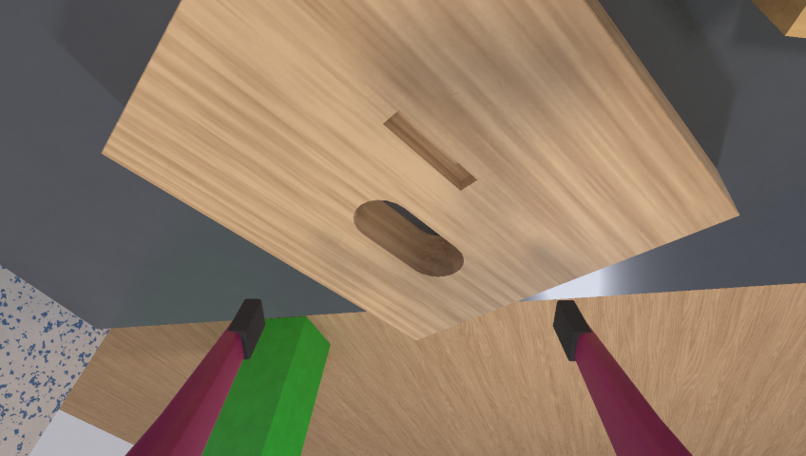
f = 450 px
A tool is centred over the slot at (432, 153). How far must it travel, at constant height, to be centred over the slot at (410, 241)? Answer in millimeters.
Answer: 61
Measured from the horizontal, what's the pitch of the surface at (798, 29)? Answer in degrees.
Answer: 0
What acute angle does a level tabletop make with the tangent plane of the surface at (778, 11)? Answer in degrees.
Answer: 90
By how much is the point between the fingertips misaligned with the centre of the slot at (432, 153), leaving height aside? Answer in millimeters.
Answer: 13
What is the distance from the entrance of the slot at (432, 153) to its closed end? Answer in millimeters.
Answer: 7
